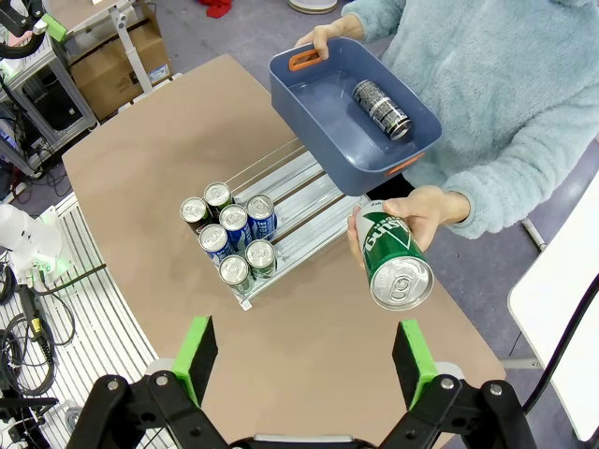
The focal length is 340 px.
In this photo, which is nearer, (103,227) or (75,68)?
(103,227)

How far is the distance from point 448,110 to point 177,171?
0.633 metres

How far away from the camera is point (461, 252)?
172.8cm

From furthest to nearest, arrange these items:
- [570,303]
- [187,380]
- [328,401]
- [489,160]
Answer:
[570,303] > [328,401] > [489,160] > [187,380]

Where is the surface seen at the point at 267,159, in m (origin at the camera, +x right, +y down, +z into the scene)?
(-0.075, -0.178, 0.809)

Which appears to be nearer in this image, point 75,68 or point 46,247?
point 46,247

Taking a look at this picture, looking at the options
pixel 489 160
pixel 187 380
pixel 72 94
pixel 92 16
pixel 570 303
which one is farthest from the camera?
pixel 72 94

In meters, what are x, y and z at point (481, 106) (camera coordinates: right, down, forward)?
(0.333, -0.229, 0.520)

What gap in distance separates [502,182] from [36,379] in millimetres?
1220

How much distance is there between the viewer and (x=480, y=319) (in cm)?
161.6

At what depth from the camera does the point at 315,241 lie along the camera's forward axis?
2.425 ft

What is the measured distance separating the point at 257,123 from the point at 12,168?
208.4 cm

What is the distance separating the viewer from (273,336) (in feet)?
2.217

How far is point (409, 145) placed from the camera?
1.900ft

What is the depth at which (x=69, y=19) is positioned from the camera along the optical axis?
3.790 ft

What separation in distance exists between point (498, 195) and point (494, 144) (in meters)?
0.176

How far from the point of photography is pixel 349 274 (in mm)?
724

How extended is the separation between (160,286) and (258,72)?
173.7 centimetres

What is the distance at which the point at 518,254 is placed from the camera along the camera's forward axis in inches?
68.67

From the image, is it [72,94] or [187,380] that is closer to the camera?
[187,380]

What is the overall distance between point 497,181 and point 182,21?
8.718ft

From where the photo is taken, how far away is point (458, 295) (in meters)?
1.649

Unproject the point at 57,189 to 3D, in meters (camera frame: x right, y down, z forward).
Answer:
(-1.491, -0.266, 1.710)
